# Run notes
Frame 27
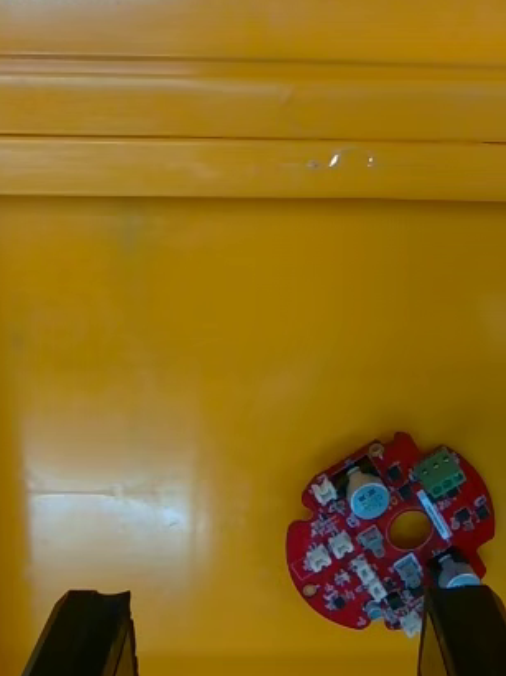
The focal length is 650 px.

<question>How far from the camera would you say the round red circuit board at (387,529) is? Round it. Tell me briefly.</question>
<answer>Somewhere near 27 cm.</answer>
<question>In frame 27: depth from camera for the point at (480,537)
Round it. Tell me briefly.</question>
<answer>Close to 28 cm.</answer>
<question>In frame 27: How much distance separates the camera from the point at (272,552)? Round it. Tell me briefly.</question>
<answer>Around 29 cm.</answer>
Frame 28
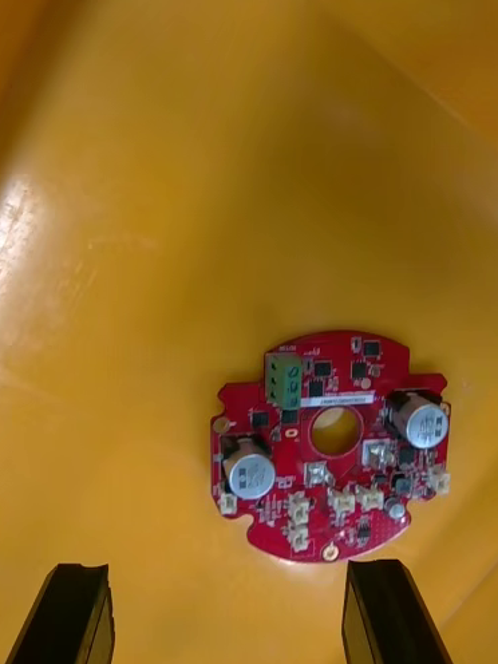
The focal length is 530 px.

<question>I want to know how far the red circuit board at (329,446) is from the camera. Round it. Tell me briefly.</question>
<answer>Somewhere near 20 cm.</answer>
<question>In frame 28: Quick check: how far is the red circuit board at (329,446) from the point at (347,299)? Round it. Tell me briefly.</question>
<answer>~6 cm</answer>
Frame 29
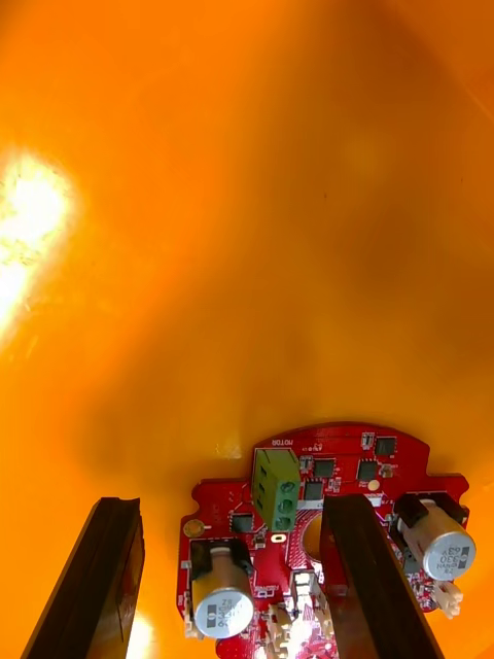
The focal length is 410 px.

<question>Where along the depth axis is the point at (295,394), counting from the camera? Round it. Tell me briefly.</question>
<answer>It's about 11 cm away.</answer>
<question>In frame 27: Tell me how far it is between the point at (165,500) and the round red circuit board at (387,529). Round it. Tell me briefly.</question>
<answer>~10 cm</answer>
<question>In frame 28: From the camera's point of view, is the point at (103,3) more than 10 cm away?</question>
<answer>yes</answer>
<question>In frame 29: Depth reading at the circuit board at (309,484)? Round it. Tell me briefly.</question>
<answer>Estimated at 12 cm.</answer>
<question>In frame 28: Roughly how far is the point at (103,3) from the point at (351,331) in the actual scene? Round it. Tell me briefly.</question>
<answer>Around 13 cm, point to point.</answer>
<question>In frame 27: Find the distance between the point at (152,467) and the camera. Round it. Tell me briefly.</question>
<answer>About 28 cm.</answer>
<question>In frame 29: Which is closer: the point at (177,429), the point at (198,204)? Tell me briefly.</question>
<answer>The point at (198,204) is the nearer one.</answer>
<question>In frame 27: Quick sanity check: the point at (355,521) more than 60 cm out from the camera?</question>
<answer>no</answer>
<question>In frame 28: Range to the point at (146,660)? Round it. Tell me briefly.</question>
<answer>It's 23 cm away.</answer>
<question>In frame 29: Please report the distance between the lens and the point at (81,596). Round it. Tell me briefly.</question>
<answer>Roughly 8 cm.</answer>
